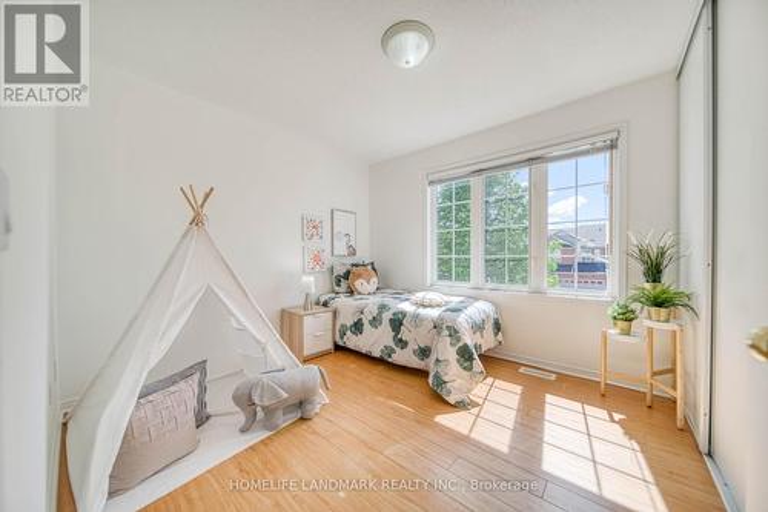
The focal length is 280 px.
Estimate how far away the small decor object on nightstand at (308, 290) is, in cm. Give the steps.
Edge pixels: (307, 274), (309, 310)
Physical size ~ 40.0 cm
Apparent size = sqrt((309 - 307)**2 + (310 - 274)**2) = 36 px
Distance from the camera = focal length * physical size / apparent size = 280 * 40.0 / 36 = 311.1 cm
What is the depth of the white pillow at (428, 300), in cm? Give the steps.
Edge pixels: (410, 298), (447, 300)
Physical size ~ 36.9 cm
Apparent size = sqrt((447 - 410)**2 + (300 - 298)**2) = 37 px
Distance from the camera = focal length * physical size / apparent size = 280 * 36.9 / 37 = 279.2 cm
